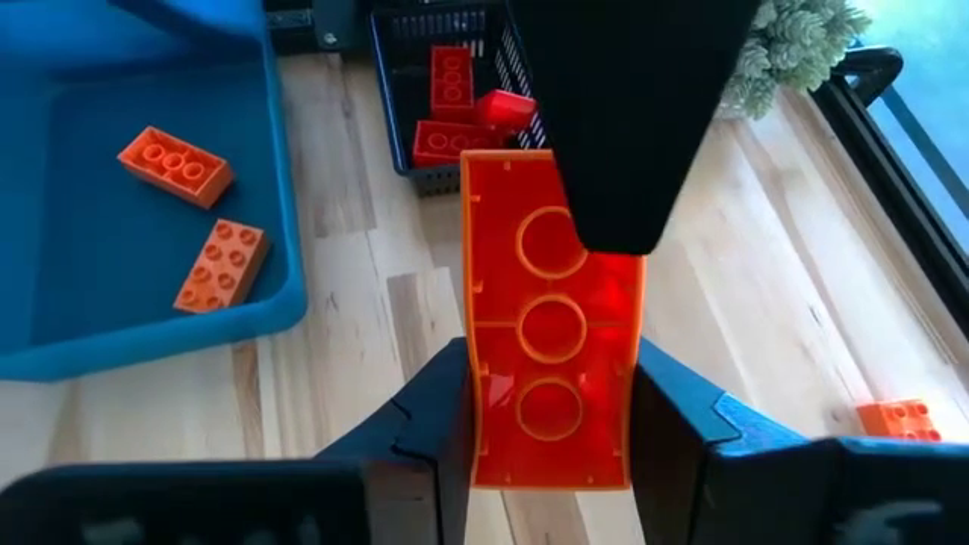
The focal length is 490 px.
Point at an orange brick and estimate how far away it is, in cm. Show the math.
Location: (548, 348)
Endpoints: (465, 320), (642, 320)
Span in the image = 642 - 465 = 177 px
True span ~ 3.3 cm
Depth = focal length * true span / span in the image = 490 * 3.3 / 177 = 9.1 cm
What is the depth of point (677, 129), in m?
0.061
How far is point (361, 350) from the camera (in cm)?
31.8
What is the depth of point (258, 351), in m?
0.311
